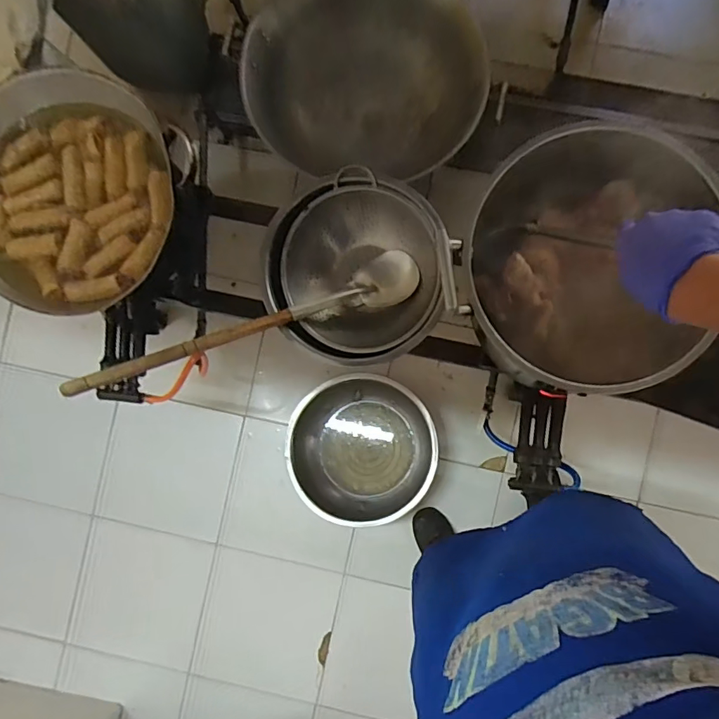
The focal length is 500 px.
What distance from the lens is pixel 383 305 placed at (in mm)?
1160

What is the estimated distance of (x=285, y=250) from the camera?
1.145 metres

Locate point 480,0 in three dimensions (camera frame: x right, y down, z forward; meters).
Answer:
(0.365, -1.007, 1.532)

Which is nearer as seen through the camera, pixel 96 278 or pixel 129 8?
pixel 96 278

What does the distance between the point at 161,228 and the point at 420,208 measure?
0.523 meters

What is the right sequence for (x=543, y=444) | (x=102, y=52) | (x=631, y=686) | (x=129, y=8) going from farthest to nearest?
(x=102, y=52)
(x=129, y=8)
(x=543, y=444)
(x=631, y=686)

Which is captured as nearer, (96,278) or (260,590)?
(96,278)

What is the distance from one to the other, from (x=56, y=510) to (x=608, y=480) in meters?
1.593

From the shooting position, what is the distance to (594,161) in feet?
2.571

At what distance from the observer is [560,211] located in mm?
812

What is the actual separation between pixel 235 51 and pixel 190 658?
1632mm

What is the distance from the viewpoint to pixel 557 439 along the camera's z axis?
103.7cm

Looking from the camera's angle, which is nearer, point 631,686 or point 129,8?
point 631,686

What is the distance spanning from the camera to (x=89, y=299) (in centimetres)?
110.0

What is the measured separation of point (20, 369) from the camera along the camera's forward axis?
62.23 inches

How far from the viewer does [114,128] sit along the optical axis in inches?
44.33

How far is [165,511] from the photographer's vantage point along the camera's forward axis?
58.52 inches

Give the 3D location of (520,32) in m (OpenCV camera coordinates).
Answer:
(0.485, -0.933, 1.528)

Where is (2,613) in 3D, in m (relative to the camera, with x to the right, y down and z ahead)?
(-0.977, 0.720, 1.464)

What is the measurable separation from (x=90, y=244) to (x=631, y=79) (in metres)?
1.425

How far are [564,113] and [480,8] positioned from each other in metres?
0.402

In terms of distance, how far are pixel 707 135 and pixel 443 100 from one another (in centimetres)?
75.0

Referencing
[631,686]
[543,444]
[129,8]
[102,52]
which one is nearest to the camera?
[631,686]
